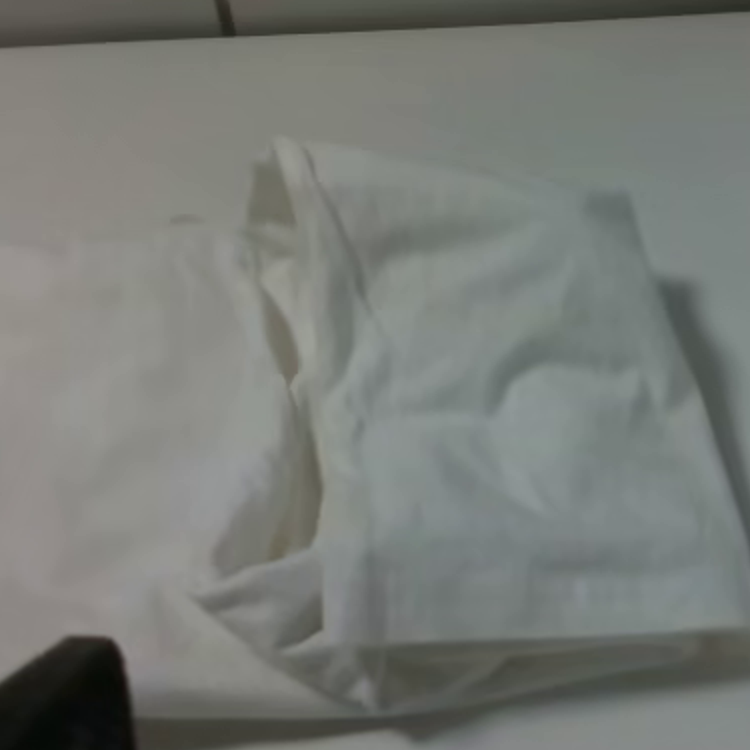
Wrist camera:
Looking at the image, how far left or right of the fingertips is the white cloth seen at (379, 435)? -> Estimate: 0.06 metres to the left.
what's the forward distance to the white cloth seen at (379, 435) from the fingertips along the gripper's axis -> Around 0.30 metres forward.
